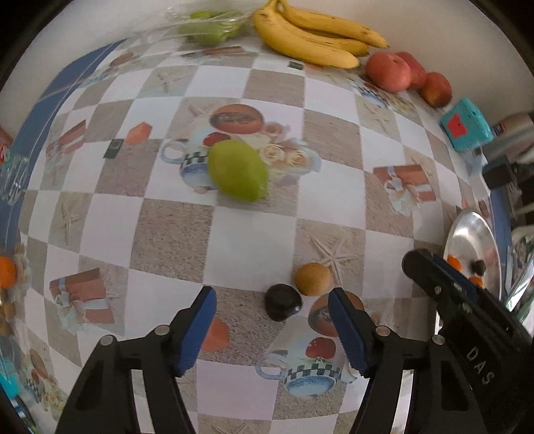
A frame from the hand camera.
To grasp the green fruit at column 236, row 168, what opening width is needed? 4.3 centimetres
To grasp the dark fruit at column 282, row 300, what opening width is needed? 2.5 centimetres
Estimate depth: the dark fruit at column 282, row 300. 13.3 centimetres
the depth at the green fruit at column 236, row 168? 13.2 centimetres
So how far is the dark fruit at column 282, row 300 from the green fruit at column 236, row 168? 9.5 centimetres
